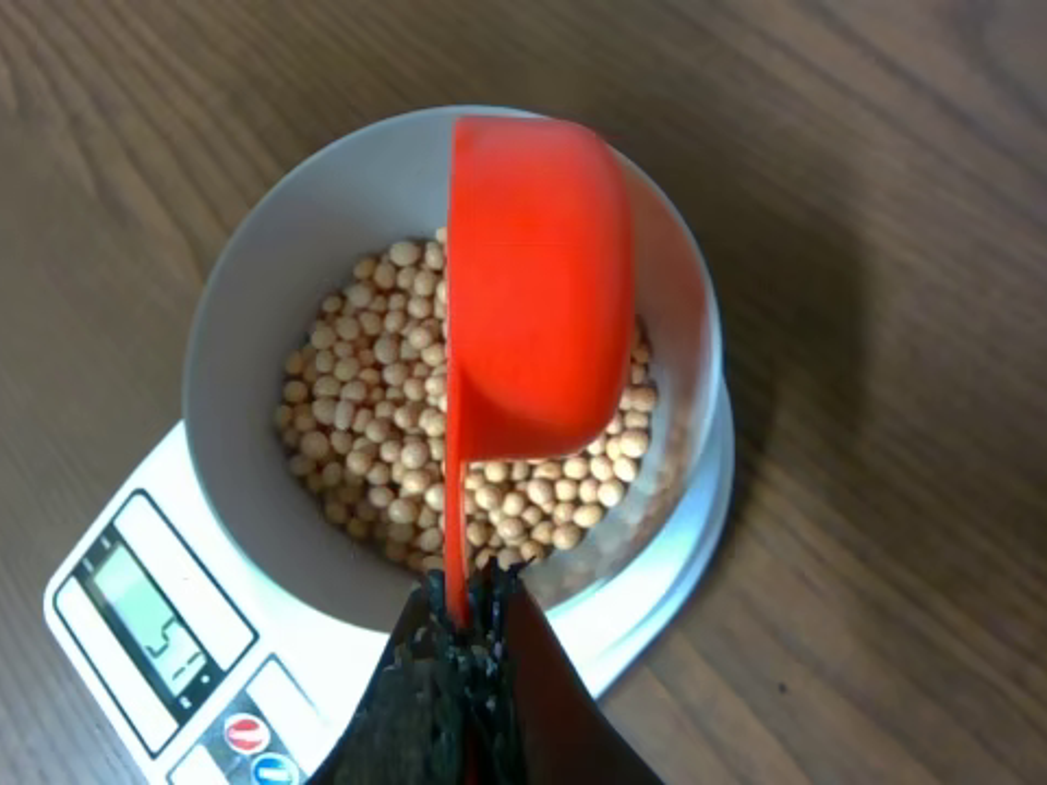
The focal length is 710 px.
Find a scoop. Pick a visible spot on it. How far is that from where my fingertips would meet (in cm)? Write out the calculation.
Where the fingertips would meet: pixel (447, 648), depth: about 9.5 cm
Scoop: pixel (539, 230), depth: about 11.0 cm
Ahead = object depth - fingertip depth = 11.0 - 9.5 = 1.5 cm
Right of the fingertips: about 1.4 cm
Down from the fingertips: about -5.9 cm
Distance = sqrt(ahead^2 + right^2 + down^2) = sqrt(1.5^2 + 1.4^2 + (-5.9)^2) = 6.2 cm
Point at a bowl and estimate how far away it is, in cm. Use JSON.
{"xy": [360, 197], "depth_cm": 18.2}
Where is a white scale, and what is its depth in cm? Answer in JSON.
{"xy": [225, 674], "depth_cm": 21.5}
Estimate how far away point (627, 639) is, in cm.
18.3
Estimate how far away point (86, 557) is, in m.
0.240
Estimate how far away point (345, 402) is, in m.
0.184
